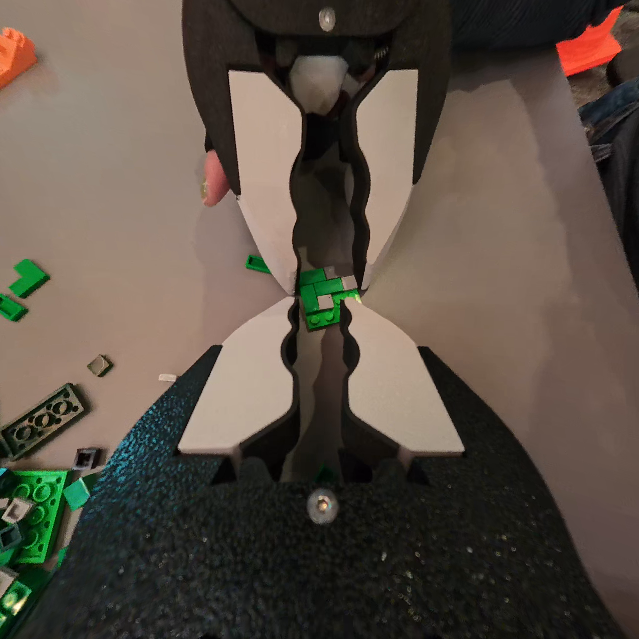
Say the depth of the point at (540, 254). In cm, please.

Roughly 17.2 cm.

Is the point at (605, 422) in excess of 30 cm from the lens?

No.

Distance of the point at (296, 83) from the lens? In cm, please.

Roughly 11.4 cm.

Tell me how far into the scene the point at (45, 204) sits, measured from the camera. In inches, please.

Roughly 6.2 in.

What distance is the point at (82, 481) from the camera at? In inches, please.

Roughly 4.4 in.

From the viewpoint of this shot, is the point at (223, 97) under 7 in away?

Yes.

